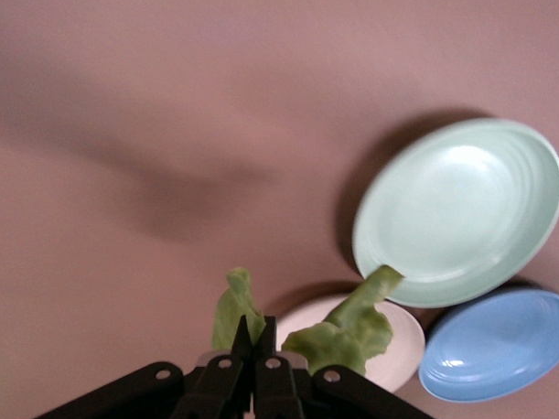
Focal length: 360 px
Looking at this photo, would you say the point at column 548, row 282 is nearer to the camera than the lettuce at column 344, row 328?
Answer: nope
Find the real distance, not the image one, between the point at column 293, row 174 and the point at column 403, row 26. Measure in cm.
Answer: 14.1 cm
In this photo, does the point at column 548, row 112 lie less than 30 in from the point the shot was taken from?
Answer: yep
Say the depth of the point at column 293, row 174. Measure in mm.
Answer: 310 mm
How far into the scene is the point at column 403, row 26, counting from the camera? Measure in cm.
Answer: 26.3 cm
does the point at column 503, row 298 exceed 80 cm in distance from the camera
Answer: nope
